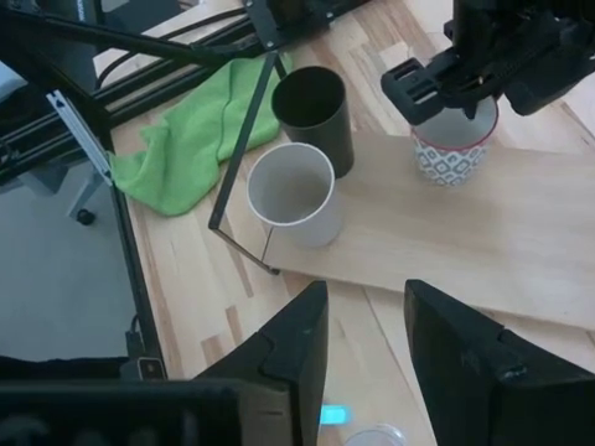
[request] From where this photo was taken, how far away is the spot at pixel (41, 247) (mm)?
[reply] Around 1818 millimetres.
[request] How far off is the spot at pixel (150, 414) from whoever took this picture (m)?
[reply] Around 0.036 metres.
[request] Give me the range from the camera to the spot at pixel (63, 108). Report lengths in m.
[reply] Around 0.625 metres.
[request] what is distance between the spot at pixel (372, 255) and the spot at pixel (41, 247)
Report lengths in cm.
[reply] Around 180.8 centimetres.
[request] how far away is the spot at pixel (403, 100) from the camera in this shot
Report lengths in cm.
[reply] Around 31.6 centimetres.
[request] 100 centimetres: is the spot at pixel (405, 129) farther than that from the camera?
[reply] No.
